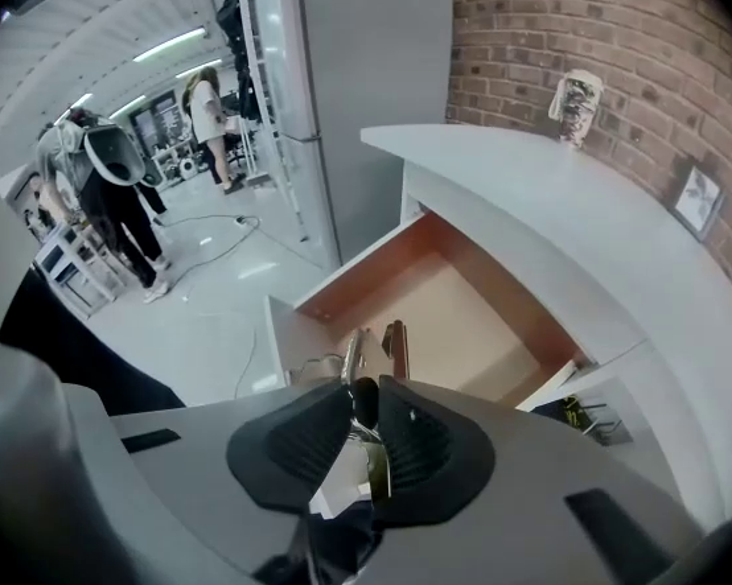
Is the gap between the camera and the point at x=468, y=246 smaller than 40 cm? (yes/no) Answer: yes
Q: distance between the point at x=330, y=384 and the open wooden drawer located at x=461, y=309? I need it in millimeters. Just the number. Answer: 269
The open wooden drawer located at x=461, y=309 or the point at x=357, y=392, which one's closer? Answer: point at x=357, y=392
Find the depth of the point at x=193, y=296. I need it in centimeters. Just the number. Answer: 100.3
